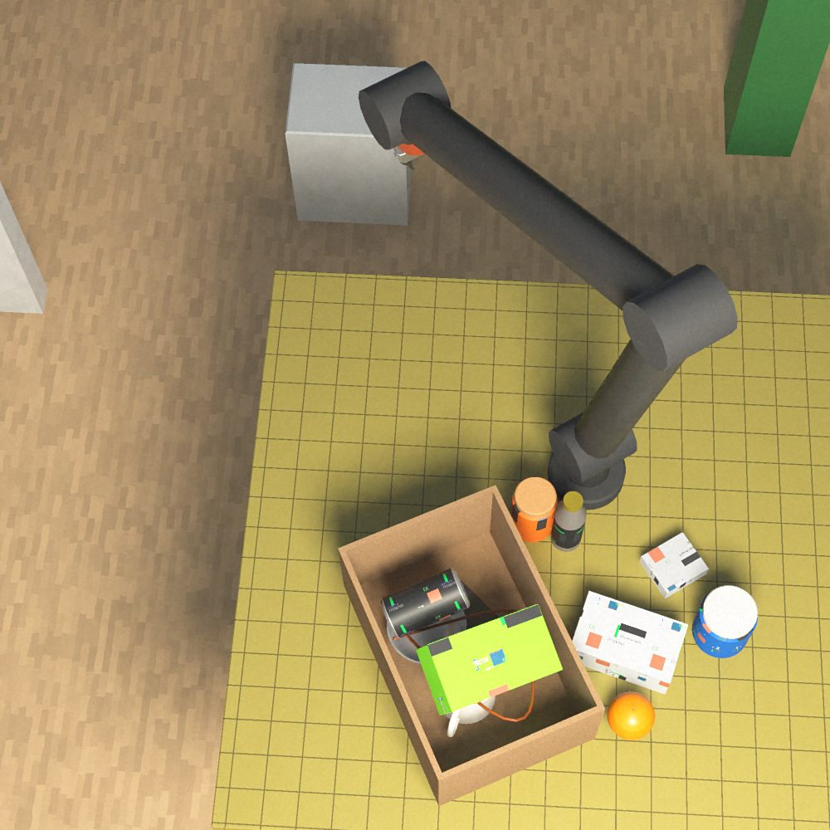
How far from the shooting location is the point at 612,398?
7.226 feet

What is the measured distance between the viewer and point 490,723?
96.08 inches

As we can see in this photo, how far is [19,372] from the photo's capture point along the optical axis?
357.5cm

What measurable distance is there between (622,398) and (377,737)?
0.67m

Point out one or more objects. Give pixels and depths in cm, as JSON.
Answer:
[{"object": "can", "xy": [425, 602], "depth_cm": 236.2}, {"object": "bottle", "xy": [568, 522], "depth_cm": 245.8}]

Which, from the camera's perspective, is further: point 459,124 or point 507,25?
point 507,25

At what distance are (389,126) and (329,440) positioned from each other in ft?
1.95

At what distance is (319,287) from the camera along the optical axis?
2782 millimetres

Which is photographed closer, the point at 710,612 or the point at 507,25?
the point at 710,612

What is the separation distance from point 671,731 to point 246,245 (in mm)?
1738

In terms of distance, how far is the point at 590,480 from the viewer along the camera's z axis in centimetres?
254.5

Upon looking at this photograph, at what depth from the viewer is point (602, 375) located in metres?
2.70

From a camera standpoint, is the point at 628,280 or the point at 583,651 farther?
the point at 583,651

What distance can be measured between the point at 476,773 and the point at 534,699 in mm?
198

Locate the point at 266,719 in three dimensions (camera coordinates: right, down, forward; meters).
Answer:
(-0.230, 0.469, 2.451)

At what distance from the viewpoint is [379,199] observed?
3632mm

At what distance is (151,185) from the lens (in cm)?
378.7

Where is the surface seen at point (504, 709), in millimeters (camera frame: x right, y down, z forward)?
(137, 453, 2450)
